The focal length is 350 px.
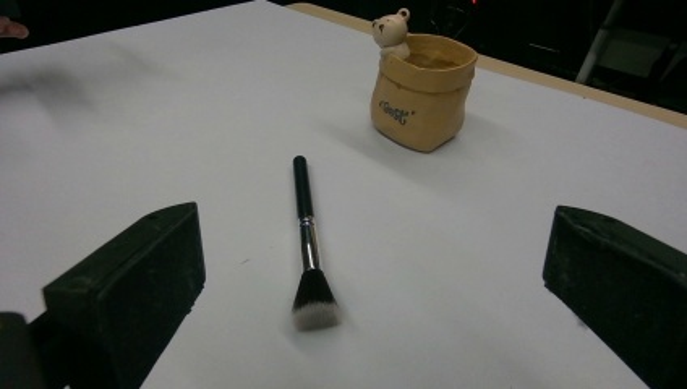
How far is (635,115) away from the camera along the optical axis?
355 mm

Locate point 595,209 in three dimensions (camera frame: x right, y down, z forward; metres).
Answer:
(0.186, 0.012, 0.258)

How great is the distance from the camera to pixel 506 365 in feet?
0.583

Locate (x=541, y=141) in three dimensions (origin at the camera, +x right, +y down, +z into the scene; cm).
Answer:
(18.4, -4.8, 32.4)

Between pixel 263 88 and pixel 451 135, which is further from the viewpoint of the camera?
pixel 263 88

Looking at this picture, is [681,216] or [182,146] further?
[182,146]

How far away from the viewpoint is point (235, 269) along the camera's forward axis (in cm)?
22.2

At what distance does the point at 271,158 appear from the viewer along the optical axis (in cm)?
30.9

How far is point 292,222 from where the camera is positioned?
0.251 metres

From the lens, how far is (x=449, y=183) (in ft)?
0.925

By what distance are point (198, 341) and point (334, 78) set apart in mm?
331

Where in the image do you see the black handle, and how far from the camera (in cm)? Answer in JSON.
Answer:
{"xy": [300, 188], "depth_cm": 26.4}

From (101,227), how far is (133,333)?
0.753 feet

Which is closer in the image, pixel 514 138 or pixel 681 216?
pixel 681 216

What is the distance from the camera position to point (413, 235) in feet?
0.792

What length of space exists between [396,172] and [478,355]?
153mm

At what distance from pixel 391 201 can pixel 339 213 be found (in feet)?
0.134

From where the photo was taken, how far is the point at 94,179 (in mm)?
288
